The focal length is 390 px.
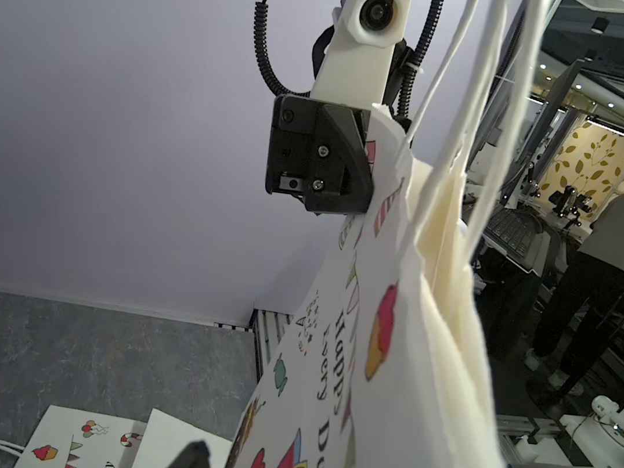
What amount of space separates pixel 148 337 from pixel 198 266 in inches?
6.01

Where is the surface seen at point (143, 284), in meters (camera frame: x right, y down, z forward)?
(-0.330, 0.094, 0.781)

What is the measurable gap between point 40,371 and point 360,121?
0.643 meters

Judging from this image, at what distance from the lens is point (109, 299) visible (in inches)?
30.64

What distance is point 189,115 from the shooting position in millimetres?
667

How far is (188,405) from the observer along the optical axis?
2.157 ft

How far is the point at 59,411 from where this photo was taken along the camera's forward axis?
22.45 inches

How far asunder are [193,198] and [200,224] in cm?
5.1

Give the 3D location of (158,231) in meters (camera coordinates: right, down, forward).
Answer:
(-0.286, -0.004, 0.742)

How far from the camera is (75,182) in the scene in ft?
2.215

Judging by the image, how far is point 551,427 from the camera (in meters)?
0.936

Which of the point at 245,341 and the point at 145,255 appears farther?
the point at 245,341

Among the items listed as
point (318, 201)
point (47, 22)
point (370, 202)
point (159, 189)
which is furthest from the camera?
point (159, 189)

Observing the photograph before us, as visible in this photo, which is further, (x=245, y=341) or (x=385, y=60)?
(x=245, y=341)

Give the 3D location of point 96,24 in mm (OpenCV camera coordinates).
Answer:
(-316, -288, 591)

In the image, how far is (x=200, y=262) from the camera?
78.8 centimetres

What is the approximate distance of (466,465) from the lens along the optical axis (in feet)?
0.208

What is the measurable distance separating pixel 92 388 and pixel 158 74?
18.70 inches

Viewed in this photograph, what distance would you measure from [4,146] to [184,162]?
26.9 cm

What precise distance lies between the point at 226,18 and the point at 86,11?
0.198 metres

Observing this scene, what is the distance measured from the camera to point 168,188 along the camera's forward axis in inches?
28.03

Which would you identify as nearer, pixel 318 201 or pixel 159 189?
pixel 318 201

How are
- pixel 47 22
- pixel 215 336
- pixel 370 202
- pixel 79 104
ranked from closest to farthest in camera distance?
pixel 370 202
pixel 47 22
pixel 79 104
pixel 215 336
